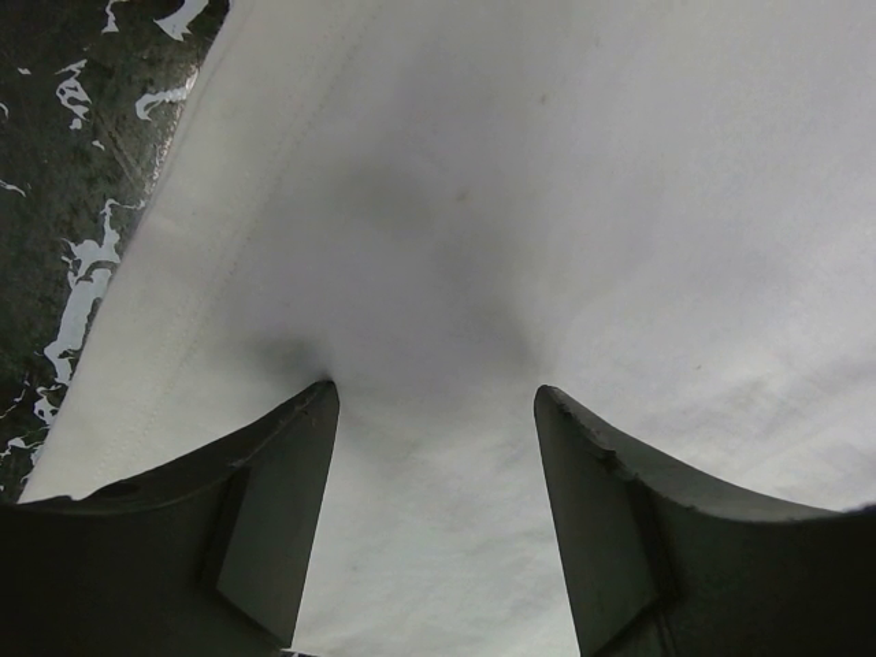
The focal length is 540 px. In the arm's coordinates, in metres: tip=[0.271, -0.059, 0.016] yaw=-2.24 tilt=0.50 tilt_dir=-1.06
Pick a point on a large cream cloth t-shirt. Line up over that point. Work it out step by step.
Large cream cloth t-shirt: pixel (442, 205)
Where the gripper would land: (427, 386)
Error right in the image ≈ 0.003 m
Error up in the image ≈ 0.052 m
Image right, in the arm's axes = (cos(yaw), sin(yaw)) = (cos(-2.24), sin(-2.24)) = (-0.620, -0.784)
Image up, in the arm's axes = (-sin(yaw), cos(yaw)) = (0.784, -0.620)
Move = error right * image right + error up * image up = 0.003 * (-0.620, -0.784) + 0.052 * (0.784, -0.620) = (0.039, -0.035) m
New position = tip + move = (0.271, -0.059) + (0.039, -0.035) = (0.310, -0.094) m
Distance to move = sqrt(0.039^2 + (-0.035)^2) = 0.052 m
Lined up before the move (within 0.02 m)? 0.052 >= 0.02, so no
